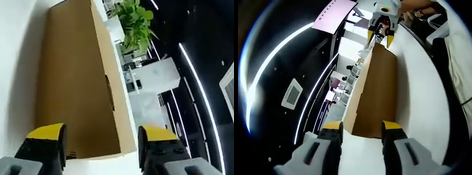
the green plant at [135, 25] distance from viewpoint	80.5 cm
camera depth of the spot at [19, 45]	16.2 cm
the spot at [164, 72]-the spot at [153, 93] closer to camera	the spot at [153, 93]
